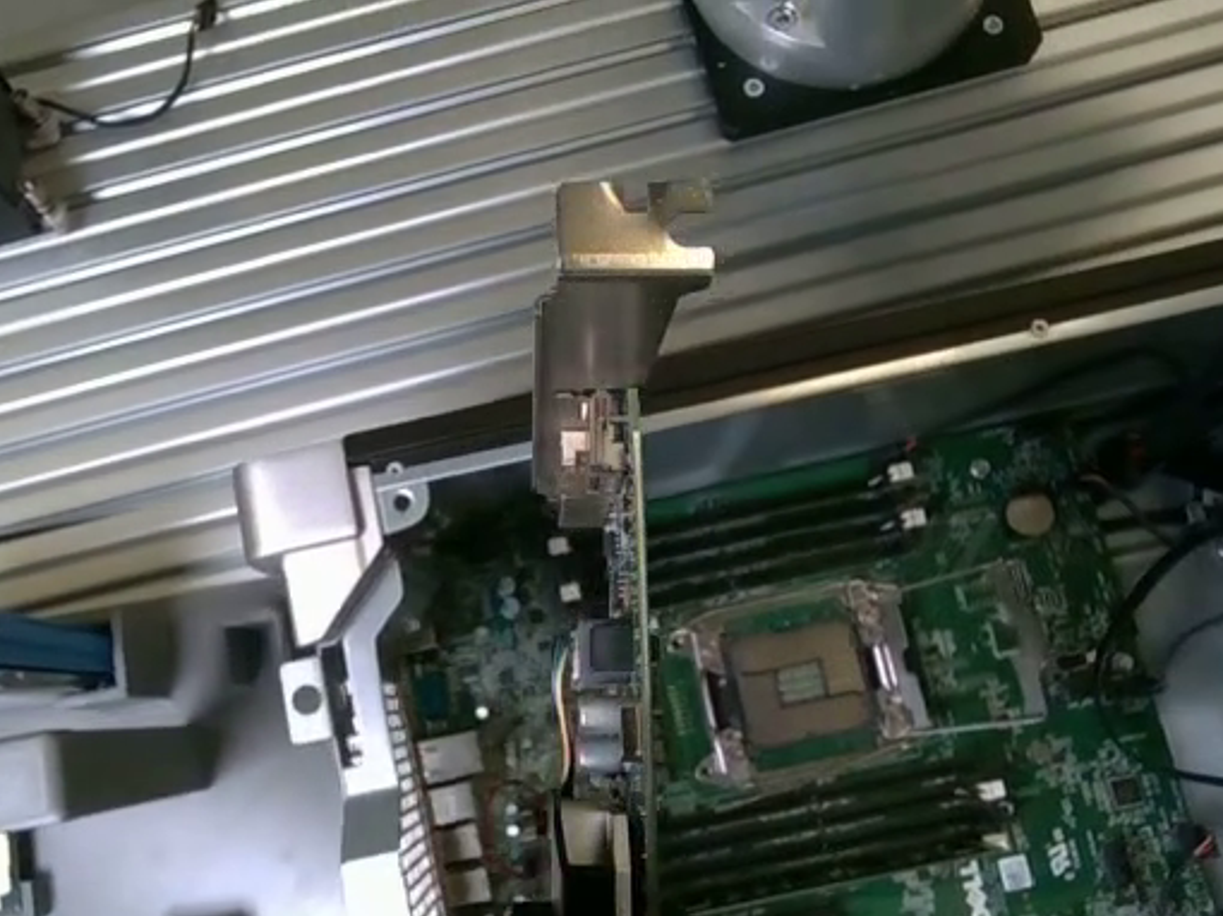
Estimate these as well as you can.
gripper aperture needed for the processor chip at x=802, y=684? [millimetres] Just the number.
54

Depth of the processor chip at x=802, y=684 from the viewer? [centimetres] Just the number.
40.0

